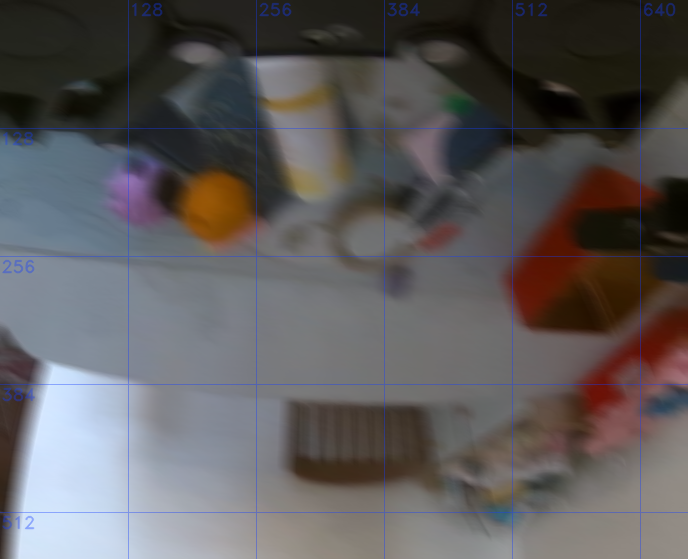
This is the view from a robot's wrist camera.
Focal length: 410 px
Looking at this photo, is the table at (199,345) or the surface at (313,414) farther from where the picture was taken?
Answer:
surface at (313,414)
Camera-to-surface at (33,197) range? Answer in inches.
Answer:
11.3
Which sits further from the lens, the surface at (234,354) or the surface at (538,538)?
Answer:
surface at (538,538)
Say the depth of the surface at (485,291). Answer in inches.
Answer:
18.0
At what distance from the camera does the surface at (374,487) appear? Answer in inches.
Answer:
46.3
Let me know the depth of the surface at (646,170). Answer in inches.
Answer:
12.9
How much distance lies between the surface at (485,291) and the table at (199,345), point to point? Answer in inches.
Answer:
14.0
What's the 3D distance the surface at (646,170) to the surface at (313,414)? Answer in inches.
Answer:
43.2
